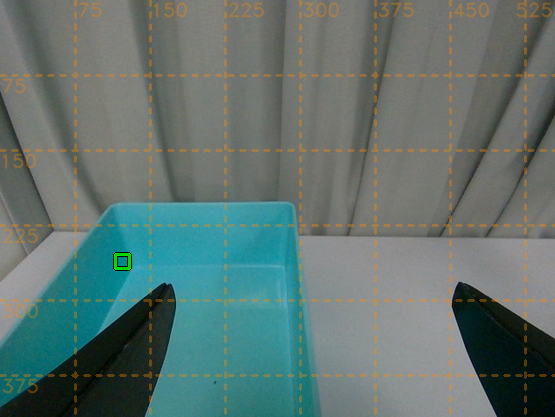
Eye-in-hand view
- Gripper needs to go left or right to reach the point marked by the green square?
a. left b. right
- a.
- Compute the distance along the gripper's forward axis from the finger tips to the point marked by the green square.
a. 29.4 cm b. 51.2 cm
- a.
